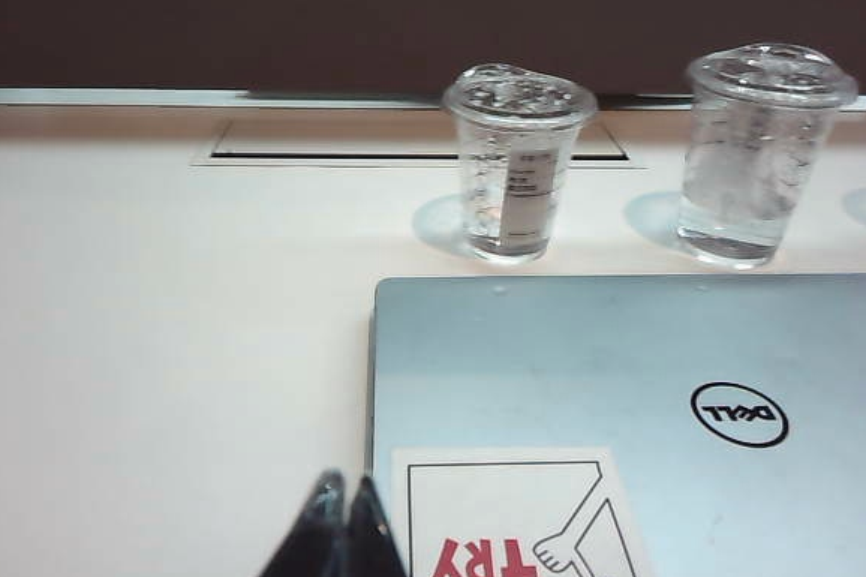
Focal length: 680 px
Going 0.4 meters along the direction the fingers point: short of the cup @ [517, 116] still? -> Nope
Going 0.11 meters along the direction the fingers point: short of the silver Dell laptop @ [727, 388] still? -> Yep
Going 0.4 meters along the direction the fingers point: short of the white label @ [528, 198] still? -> Nope
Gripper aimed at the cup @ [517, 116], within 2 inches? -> Nope
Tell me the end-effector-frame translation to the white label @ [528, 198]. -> 7.6 centimeters to the right, 11.0 centimeters down and 31.4 centimeters forward
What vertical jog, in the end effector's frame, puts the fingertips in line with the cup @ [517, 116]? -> 5.8 centimeters down
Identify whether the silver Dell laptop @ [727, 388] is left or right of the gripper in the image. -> Right
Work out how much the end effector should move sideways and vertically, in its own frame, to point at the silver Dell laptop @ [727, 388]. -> 15.5 centimeters to the right and 14.4 centimeters down
